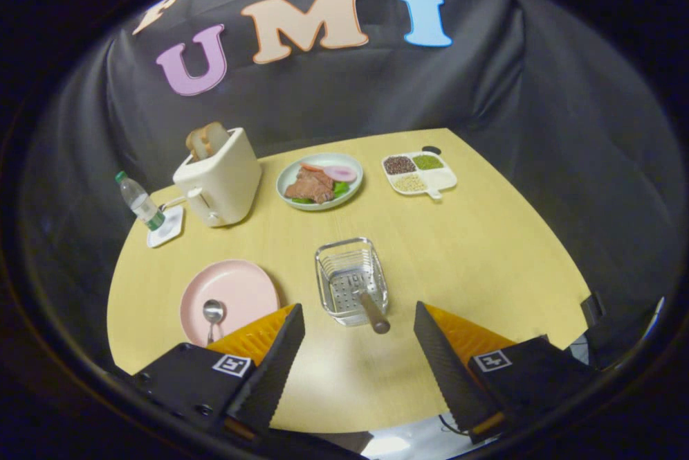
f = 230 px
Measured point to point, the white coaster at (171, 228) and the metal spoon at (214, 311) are 34.9 centimetres apart.
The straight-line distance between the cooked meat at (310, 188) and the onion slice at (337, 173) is 9.8 centimetres.
